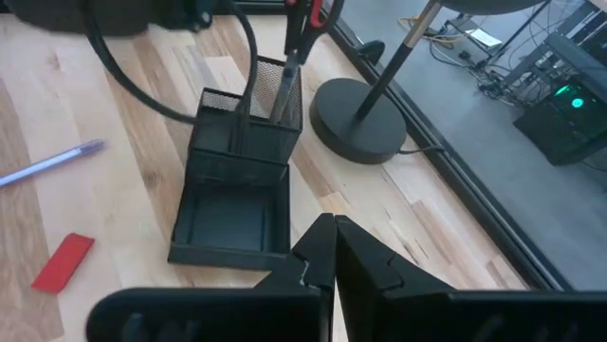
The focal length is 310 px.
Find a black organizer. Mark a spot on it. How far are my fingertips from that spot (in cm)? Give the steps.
Where the fingertips would meet: pixel (335, 224), depth ~ 10.9 cm
Black organizer: pixel (232, 224), depth ~ 32.7 cm
Ahead = object depth - fingertip depth = 32.7 - 10.9 = 21.8 cm
Right of the fingertips ~ -8.7 cm
Down from the fingertips ~ 3.7 cm
Straight-line distance = sqrt(ahead**2 + right**2 + down**2) = sqrt(21.8**2 + (-8.7)**2 + 3.7**2) = 23.8 cm
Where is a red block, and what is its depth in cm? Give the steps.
Pixel: (51, 280)
Edge pixels: (52, 256), (74, 271)
Size in the image = sqrt((74 - 52)**2 + (271 - 256)**2) = 27 px
Actual size ~ 2.3 cm
Distance = focal length * actual size / size in the image = 310 * 2.3 / 27 = 26.4 cm
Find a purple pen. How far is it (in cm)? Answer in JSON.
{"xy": [89, 147], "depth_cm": 31.9}
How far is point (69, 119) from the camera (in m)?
0.33
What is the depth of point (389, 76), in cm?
40.4
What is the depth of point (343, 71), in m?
0.55
